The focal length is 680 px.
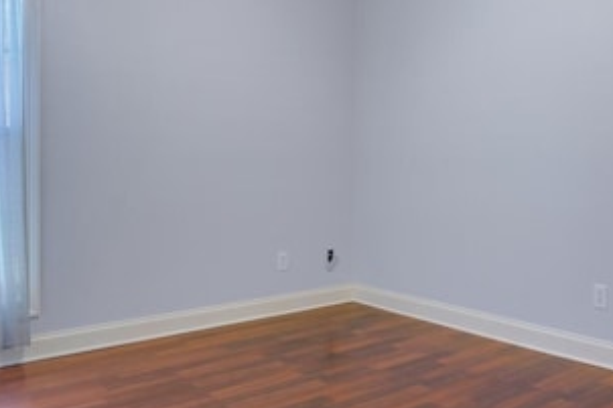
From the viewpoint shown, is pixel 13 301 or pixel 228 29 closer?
pixel 13 301

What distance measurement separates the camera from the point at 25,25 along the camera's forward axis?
11.8ft

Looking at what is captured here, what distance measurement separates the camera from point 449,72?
418cm

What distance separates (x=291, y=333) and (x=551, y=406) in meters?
1.69

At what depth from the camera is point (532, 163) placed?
12.2 ft

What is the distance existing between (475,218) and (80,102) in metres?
2.37

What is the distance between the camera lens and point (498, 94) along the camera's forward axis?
388 cm

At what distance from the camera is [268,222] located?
4.59 m

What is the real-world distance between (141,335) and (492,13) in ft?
9.18

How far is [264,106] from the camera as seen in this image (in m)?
4.51

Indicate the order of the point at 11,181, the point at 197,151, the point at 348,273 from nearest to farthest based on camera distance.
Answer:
1. the point at 11,181
2. the point at 197,151
3. the point at 348,273

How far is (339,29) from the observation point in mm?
4836

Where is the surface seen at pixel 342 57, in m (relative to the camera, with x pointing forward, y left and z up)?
(4.86, -0.27, 1.07)

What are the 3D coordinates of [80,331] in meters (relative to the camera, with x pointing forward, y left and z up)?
(3.92, 1.21, -0.68)

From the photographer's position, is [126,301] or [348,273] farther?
[348,273]

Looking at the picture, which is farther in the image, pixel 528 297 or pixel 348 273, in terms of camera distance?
pixel 348 273

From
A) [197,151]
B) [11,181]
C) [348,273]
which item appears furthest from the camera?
[348,273]

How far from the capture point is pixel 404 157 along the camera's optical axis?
15.0 feet

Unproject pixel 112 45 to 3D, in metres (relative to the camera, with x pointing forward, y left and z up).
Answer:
(3.90, 1.08, 0.91)

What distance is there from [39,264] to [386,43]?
8.43ft

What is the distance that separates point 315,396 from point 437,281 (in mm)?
1505

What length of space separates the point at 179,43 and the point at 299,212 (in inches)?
54.8

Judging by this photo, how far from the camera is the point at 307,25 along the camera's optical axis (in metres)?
4.66
